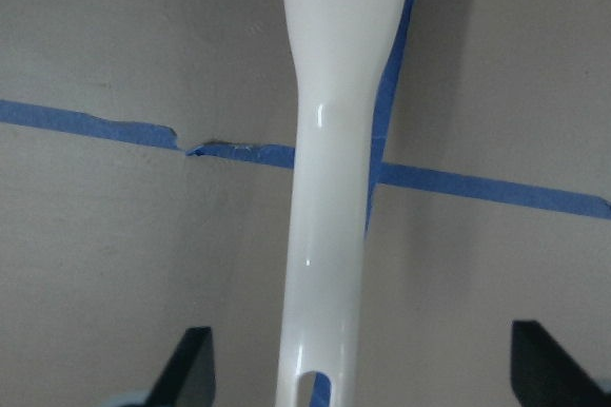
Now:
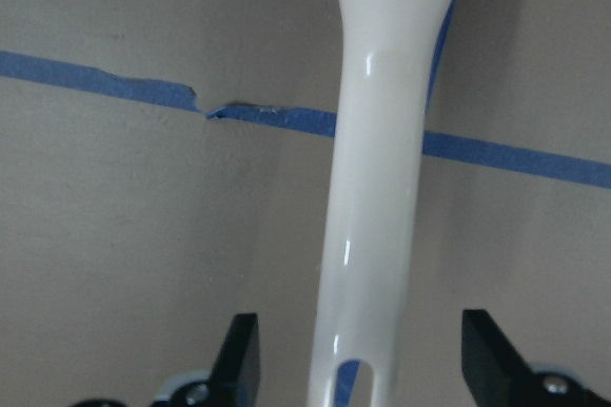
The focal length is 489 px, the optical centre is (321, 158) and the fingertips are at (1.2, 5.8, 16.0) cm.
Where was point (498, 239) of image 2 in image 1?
[456, 259]
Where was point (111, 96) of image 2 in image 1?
[99, 138]
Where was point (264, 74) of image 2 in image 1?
[238, 115]
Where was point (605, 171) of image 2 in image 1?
[547, 195]
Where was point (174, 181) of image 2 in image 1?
[158, 213]
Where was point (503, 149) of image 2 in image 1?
[454, 177]
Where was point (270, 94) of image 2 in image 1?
[243, 133]
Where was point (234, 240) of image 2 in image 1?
[214, 266]
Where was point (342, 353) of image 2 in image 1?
[303, 366]
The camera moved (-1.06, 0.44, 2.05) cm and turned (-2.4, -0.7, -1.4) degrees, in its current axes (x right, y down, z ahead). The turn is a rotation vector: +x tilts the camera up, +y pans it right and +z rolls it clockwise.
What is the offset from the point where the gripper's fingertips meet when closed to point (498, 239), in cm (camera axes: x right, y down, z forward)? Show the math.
Match in image 1: (456, 259)
Lens distortion: small
Corrected for the turn = (456, 259) rotated by (2.4, 0.7, 1.4) degrees = (459, 241)
Shift in x = 459 - 498 = -39 px
Pixels from centre = 459 - 321 = 138 px
Depth = (focal length × move right - pixels from centre × move ahead) / shift = (489 × (-1.06) - 138 × 2.05) / (-39) = (-518.34 - 282.9) / (-39) = -801.24 / (-39) = 20.5 cm
Right of the camera = (x - centre x) × depth / focal length = (498 - 321) × 20.5 / 489 = 7.4 cm
Down from the camera = (y - centre y) × depth / focal length = (239 - 158) × 20.5 / 489 = 3.4 cm
From the fingertips = (right, down, depth) - fingertips = (7.4, 3.4, 20.5) - (1.2, 5.8, 16.0) = (6.2, -2.4, 4.5) cm
If I closed now, would that point be between the fingertips? no
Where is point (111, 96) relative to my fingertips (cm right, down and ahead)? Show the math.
Match in image 1: (99, 138)
Lens distortion: small
Corrected for the turn = (99, 138) rotated by (2.4, 0.7, 1.4) degrees = (106, 112)
Shift in y = 112 - 96 = 16 px
Pixels from centre = 112 - 158 = -46 px
Depth = (focal length × move down - pixels from centre × move ahead) / shift = (489 × 0.44 - (-46) × 2.05) / 16 = (215.16 - (-94.3)) / 16 = 309.46 / 16 = 19.3 cm
Right of the camera = (x - centre x) × depth / focal length = (111 - 321) × 19.3 / 489 = -8.3 cm
Down from the camera = (y - centre y) × depth / focal length = (96 - 158) × 19.3 / 489 = -2.4 cm
From the fingertips = (right, down, depth) - fingertips = (-8.3, -2.4, 19.3) - (1.2, 5.8, 16.0) = (-9.5, -8.2, 3.3) cm
If I closed now, would that point be between the fingertips? no
